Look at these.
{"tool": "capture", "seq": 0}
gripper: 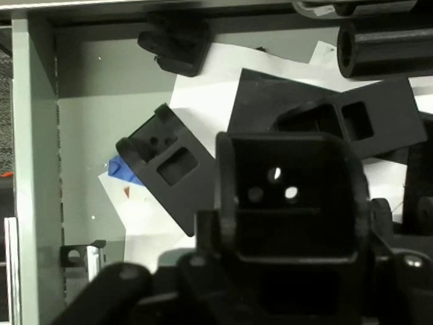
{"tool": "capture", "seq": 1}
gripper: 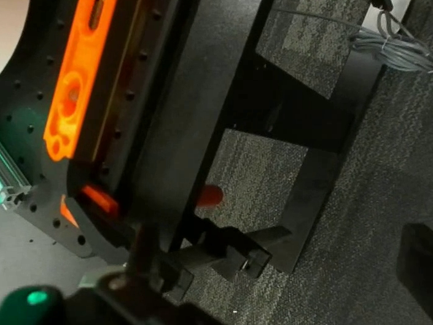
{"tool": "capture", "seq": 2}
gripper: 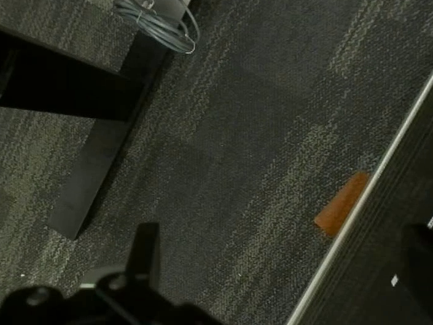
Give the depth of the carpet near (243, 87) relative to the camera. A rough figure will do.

89 cm

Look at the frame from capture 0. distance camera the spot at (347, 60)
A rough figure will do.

33 cm

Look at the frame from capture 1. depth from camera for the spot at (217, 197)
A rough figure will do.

44 cm

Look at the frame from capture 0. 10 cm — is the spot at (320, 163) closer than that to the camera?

No

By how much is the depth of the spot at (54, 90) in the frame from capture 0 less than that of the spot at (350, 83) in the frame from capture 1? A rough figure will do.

57 cm

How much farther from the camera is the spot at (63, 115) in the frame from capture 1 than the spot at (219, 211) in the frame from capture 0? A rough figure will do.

14 cm

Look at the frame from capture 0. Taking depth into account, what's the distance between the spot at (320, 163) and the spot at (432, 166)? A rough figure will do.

21 cm

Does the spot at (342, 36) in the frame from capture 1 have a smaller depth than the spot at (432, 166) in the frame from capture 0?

No

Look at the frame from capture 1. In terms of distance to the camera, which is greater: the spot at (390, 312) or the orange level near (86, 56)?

The spot at (390, 312)

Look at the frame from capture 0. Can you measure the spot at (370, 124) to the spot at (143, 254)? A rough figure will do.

18 cm

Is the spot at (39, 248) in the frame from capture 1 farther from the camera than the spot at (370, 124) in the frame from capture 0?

Yes

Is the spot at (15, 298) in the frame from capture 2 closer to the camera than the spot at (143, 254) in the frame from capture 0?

Yes

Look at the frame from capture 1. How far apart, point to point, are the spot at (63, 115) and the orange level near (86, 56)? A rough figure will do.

4 cm

